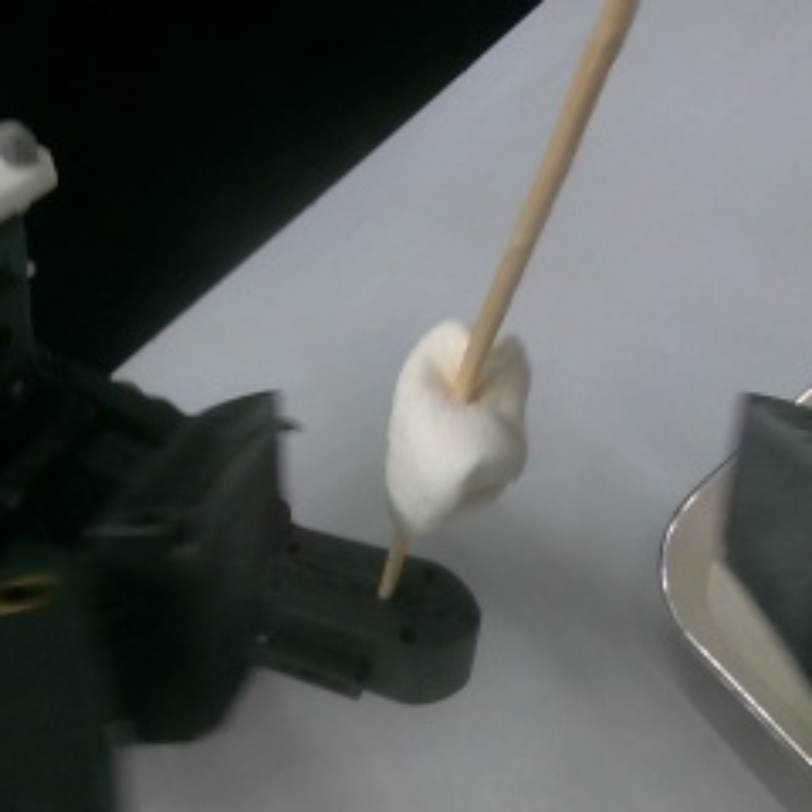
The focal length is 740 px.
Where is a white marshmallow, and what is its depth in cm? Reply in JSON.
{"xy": [455, 441], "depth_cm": 9.1}
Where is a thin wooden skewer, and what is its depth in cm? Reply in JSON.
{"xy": [478, 346], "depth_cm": 8.4}
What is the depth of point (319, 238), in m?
0.418
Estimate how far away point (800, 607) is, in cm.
8.3
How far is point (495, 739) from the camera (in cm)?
20.1
